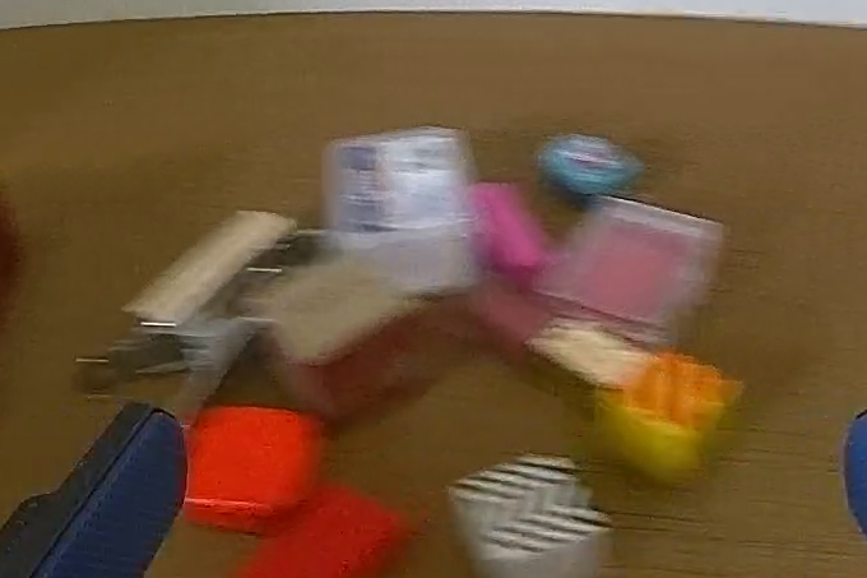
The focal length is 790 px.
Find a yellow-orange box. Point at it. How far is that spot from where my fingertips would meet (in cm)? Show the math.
Where the fingertips would meet: pixel (528, 394), depth ~ 12.9 cm
Yellow-orange box: pixel (670, 414), depth ~ 24.1 cm
Forward = object depth - fingertip depth = 24.1 - 12.9 = 11.2 cm
Right of the fingertips ~ 4.6 cm
Down from the fingertips ~ 3.9 cm
Total distance = sqrt(forward**2 + right**2 + down**2) = sqrt(11.2**2 + 4.6**2 + 3.9**2) = 12.7 cm
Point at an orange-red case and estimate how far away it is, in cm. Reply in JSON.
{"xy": [251, 465], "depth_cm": 24.5}
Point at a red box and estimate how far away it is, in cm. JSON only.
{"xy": [319, 573], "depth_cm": 21.8}
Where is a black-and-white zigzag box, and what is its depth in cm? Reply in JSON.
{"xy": [529, 522], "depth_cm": 22.1}
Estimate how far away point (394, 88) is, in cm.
51.4
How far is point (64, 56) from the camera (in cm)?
60.9
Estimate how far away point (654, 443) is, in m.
0.241
